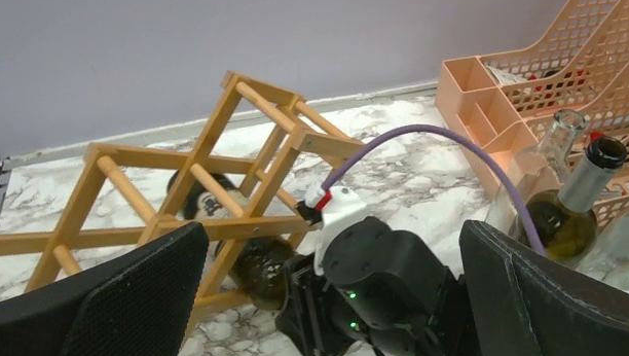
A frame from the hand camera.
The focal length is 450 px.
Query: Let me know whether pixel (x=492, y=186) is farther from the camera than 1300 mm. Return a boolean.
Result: false
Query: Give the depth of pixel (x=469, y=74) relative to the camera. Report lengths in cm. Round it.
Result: The camera is 74 cm from pixel (x=469, y=74).
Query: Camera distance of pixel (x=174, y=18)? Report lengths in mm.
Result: I'd say 643 mm.
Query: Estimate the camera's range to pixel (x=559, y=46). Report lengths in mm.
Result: It's 737 mm away.
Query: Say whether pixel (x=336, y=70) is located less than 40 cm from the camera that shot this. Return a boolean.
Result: false
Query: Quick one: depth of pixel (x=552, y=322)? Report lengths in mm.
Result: It's roughly 81 mm from the lens.
